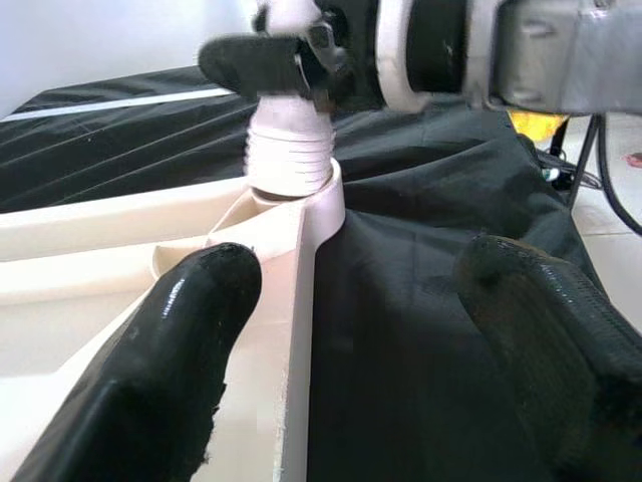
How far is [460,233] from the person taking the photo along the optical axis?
27.7 centimetres

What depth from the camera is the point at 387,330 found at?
22.9 cm

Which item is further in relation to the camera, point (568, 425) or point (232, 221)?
point (232, 221)

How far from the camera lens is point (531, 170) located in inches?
11.87

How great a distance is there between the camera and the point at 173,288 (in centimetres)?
7.2

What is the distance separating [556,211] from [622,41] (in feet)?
0.528

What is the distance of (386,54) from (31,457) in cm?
15.2

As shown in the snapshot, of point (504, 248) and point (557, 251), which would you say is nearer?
point (504, 248)

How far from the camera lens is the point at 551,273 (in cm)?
7.1

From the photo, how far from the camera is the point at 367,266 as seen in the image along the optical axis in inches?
10.61

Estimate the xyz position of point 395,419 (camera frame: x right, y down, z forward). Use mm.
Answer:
(33, 84, 192)

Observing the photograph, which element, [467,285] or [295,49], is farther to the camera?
[295,49]

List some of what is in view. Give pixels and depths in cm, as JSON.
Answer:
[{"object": "socket", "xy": [300, 202], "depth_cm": 26.4}]

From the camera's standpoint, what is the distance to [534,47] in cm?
13.7

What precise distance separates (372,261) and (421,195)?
3.03 inches

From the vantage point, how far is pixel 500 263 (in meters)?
0.082

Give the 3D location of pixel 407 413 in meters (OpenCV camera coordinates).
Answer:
(0.039, 0.082, 0.193)

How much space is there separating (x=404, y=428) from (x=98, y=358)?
16.1cm
